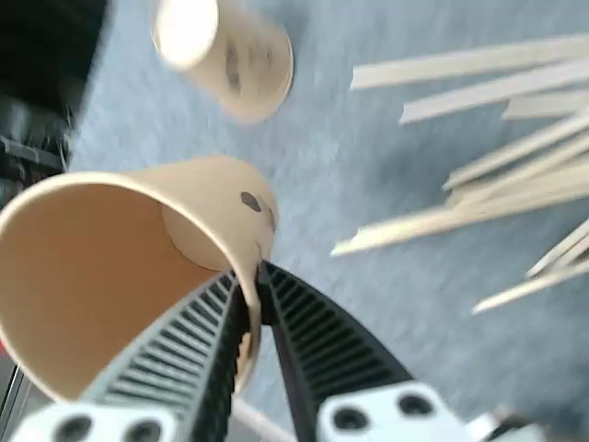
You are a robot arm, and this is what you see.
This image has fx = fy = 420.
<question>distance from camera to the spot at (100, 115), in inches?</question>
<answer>16.6in.</answer>
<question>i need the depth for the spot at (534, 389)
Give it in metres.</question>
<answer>0.246m.</answer>
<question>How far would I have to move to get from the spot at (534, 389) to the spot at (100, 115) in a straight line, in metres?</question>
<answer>0.426m.</answer>
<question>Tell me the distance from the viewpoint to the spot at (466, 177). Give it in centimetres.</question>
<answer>26.5cm.</answer>
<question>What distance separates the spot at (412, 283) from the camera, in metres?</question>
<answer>0.275m.</answer>
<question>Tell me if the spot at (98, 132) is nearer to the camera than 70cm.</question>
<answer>Yes.</answer>
